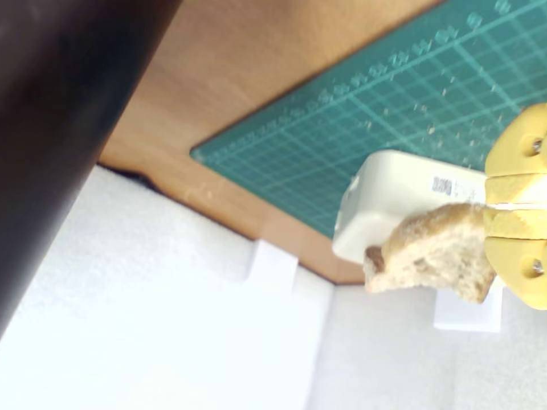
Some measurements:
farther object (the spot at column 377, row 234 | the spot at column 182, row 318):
The spot at column 182, row 318
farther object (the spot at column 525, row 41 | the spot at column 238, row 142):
The spot at column 238, row 142
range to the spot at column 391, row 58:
251 mm
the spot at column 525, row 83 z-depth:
242 mm
